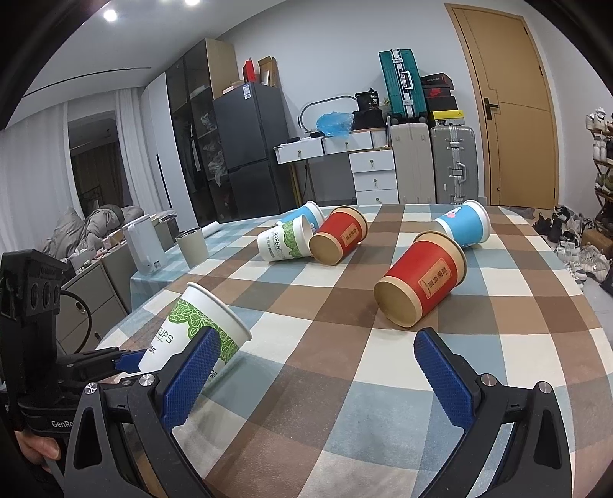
How far away from the viewer does the spot at (309, 400) sit? Roughly is fine. -> 161 millimetres.
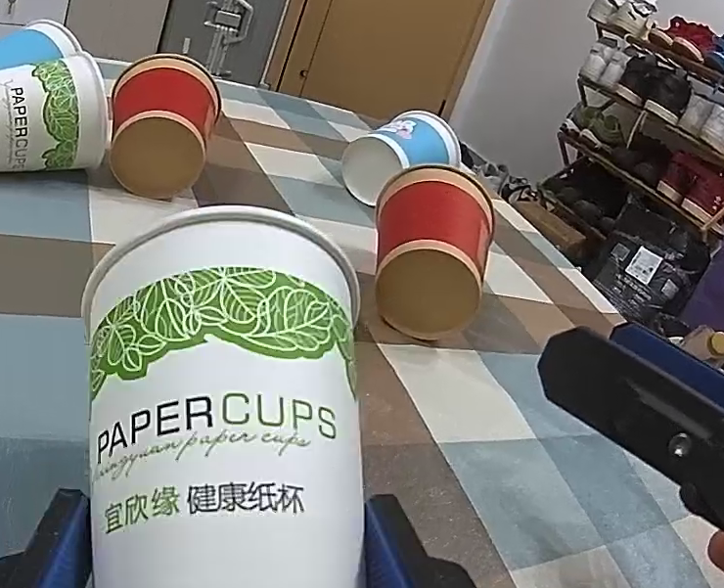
How far away from the viewer does the spot at (191, 458) sit? Roughly is fine. -> 98 millimetres.
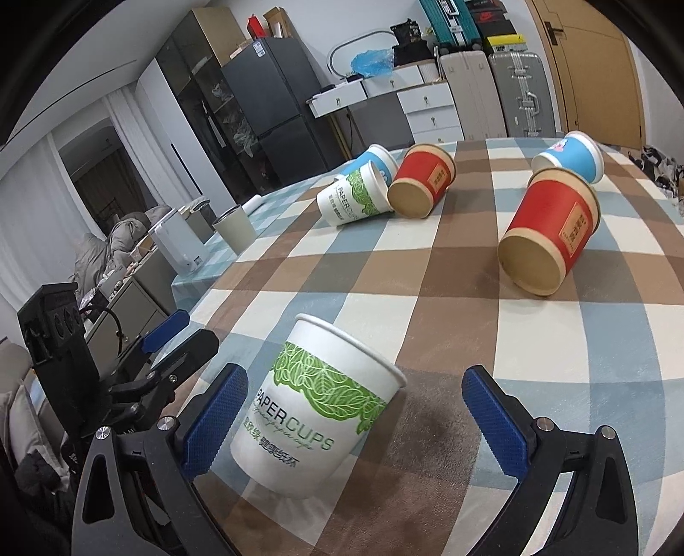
How far away from the viewer does the spot at (201, 173) sit? Roughly is fine. -> 2571 millimetres.
